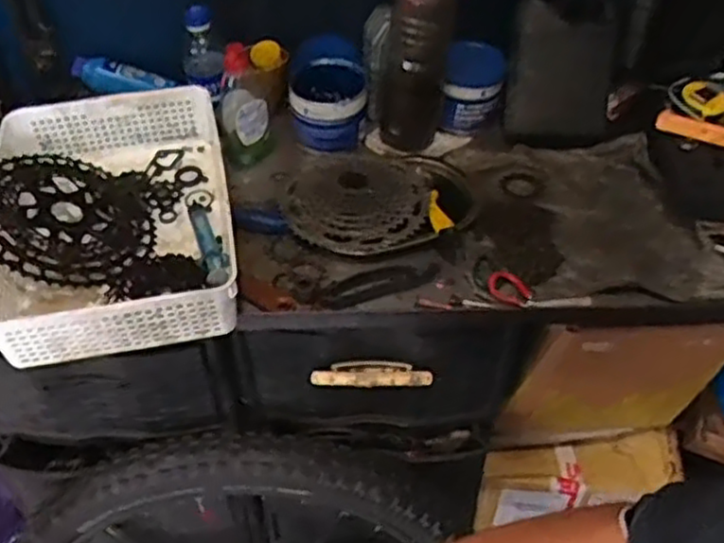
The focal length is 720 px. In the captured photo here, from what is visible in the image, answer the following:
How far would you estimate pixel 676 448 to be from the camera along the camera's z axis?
1168 mm

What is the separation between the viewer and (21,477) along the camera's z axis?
0.956 meters

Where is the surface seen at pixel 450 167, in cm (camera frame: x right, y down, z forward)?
(11.3, -13.4, 93.7)

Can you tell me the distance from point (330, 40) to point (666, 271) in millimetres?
515

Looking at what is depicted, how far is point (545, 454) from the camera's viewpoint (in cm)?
111.7

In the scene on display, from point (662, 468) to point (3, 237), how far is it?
3.312ft

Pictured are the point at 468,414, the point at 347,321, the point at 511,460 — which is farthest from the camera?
the point at 511,460

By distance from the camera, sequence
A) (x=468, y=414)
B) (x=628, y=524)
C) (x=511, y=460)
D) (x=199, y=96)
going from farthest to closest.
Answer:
1. (x=511, y=460)
2. (x=468, y=414)
3. (x=199, y=96)
4. (x=628, y=524)

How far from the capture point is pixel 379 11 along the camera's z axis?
0.932 m

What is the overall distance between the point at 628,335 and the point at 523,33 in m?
0.411

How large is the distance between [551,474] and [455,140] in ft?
1.711

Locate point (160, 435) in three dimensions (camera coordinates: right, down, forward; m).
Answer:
(-0.260, 0.212, 0.930)

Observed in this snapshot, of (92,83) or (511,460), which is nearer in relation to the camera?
(92,83)

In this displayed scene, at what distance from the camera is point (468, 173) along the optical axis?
934 millimetres

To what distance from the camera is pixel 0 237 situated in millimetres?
708

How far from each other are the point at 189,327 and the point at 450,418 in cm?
41.2

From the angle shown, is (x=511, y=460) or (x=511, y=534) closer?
(x=511, y=534)

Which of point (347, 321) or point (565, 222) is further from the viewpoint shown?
point (565, 222)

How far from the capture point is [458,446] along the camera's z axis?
98.7 centimetres

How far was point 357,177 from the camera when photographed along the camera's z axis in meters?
0.872

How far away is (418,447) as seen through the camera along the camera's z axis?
100.1 cm

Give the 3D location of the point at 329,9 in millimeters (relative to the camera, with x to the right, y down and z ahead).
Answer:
(-43, -348, 947)

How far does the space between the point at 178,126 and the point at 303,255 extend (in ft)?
0.801
